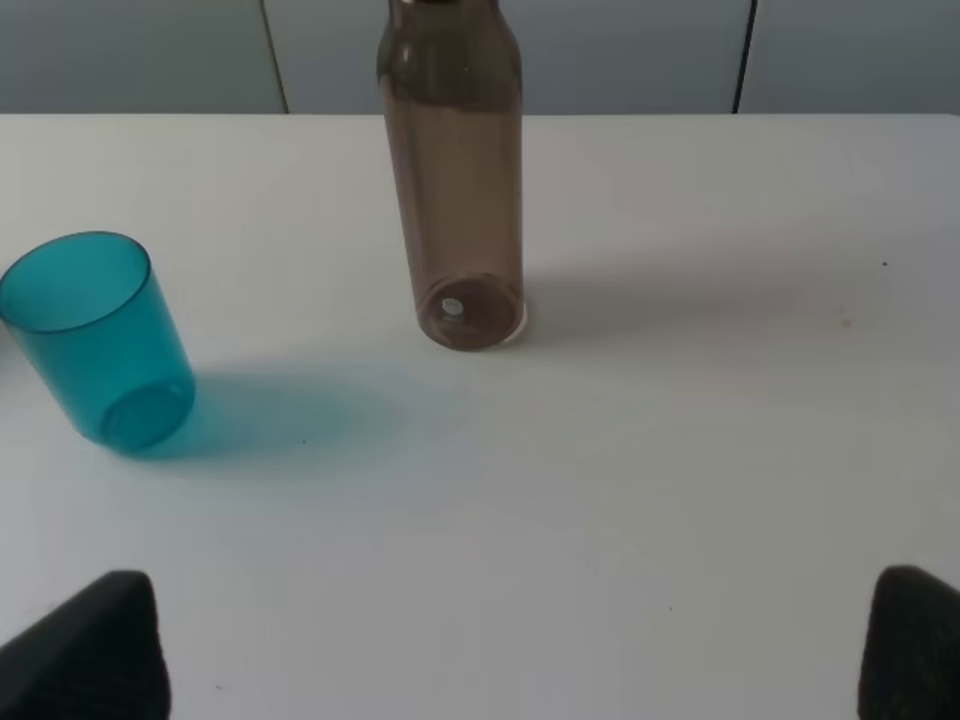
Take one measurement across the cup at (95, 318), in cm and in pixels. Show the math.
True size ≈ 10.9 cm
Endpoints: (47, 243), (168, 434)
Size in the image = sqrt((168 - 47)^2 + (434 - 243)^2) = 226 px
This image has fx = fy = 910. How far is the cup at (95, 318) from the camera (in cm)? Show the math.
Depth = focal length * true size / size in the image = 910 * 10.9 / 226 = 43.9 cm
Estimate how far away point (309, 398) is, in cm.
48.7
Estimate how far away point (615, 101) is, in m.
0.79
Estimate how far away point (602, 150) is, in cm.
62.6
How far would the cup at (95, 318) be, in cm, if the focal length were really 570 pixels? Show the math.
Depth = focal length * true size / size in the image = 570 * 10.9 / 226 = 27.5 cm
